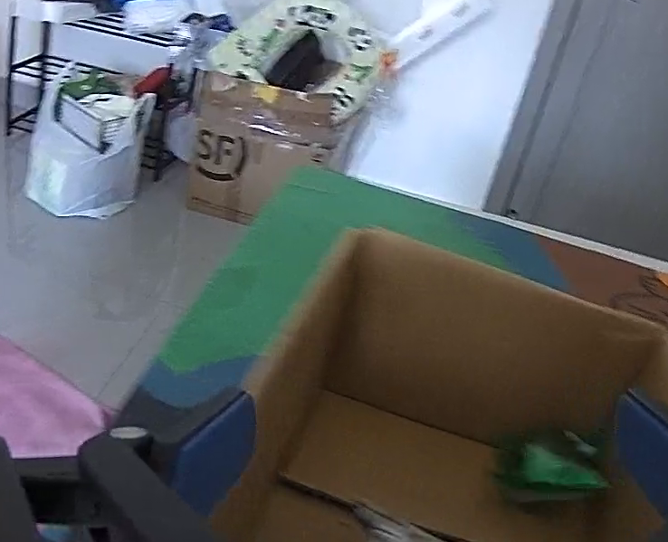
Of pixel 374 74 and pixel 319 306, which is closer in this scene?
pixel 319 306

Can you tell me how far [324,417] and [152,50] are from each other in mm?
1832

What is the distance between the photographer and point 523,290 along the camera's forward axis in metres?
0.289

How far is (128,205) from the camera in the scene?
1.860m

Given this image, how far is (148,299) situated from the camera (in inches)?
61.42

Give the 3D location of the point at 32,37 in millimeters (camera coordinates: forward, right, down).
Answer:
(2017, -1041, -757)

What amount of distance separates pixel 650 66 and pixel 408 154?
77.6 cm

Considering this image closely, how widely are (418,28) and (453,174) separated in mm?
484

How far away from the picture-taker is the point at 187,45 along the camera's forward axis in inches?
65.37

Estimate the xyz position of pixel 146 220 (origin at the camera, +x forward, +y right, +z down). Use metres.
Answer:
(1.826, -0.525, -0.135)

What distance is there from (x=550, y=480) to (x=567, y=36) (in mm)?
1745

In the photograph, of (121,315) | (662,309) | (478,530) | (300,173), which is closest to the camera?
(478,530)

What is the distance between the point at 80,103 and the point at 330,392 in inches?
61.26

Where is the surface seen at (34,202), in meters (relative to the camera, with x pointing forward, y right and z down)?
(1.781, -0.856, -0.183)

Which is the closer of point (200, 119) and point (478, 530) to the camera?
point (478, 530)

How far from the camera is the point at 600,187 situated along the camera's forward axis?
6.391 feet

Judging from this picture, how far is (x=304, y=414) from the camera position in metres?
0.305

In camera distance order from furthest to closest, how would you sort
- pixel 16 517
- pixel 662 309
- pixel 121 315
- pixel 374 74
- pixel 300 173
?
pixel 374 74, pixel 121 315, pixel 300 173, pixel 662 309, pixel 16 517

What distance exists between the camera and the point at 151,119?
1.900 metres

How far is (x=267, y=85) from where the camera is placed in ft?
5.423

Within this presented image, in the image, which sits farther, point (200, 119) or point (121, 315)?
point (200, 119)

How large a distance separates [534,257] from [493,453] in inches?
10.21

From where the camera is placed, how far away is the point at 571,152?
191.6 centimetres
